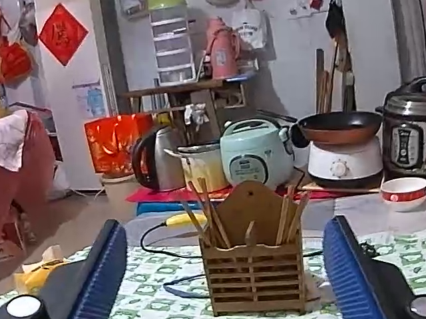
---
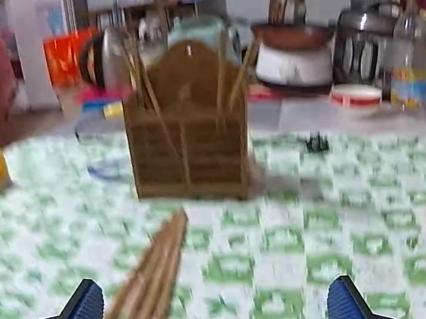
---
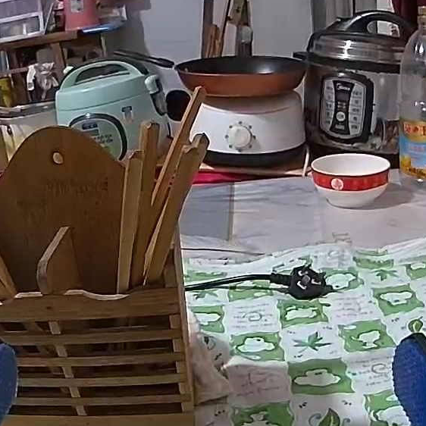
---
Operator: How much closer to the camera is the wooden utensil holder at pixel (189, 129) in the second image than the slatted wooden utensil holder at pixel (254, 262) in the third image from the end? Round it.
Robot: 14 cm
